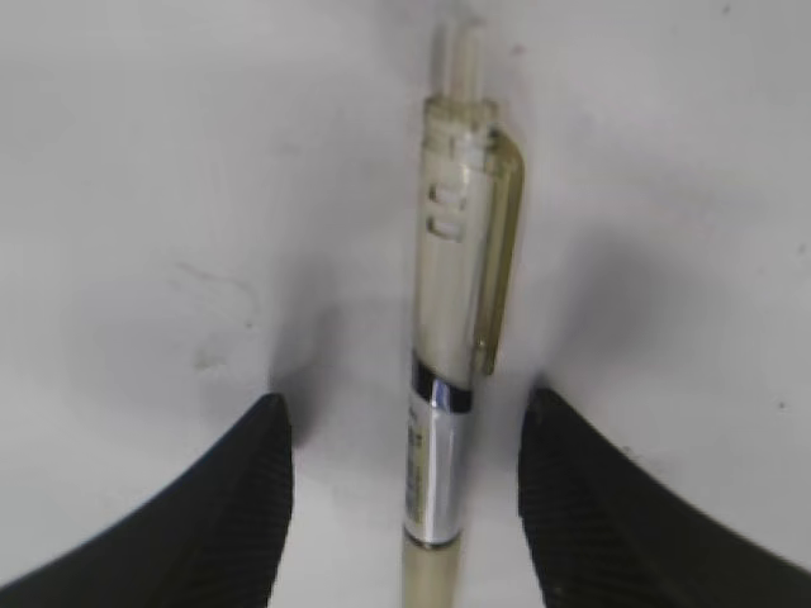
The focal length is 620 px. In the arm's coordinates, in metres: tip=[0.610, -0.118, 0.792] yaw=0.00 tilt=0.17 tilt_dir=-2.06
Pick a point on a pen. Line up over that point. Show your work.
Pen: at (446, 381)
Going straight down, the gripper lands at: (402, 410)
Offset right in the picture ≈ 0.008 m
Offset up in the picture ≈ 0.017 m
Picture right, in the arm's axes = (cos(yaw), sin(yaw)) = (cos(0.00), sin(0.00)) = (1.000, 0.000)
Picture up, in the arm's axes = (-sin(yaw), cos(yaw)) = (0.000, 1.000)
Move = offset right × picture right + offset up × picture up = 0.008 × (1.000, 0.000) + 0.017 × (0.000, 1.000) = (0.008, 0.017) m
New position = tip + move = (0.610, -0.118) + (0.008, 0.017) = (0.618, -0.101) m
Distance to move = √(0.008² + 0.017²) = 0.019 m
Lined up before moving (within 0.02 m)? 0.019 < 0.02, so yes
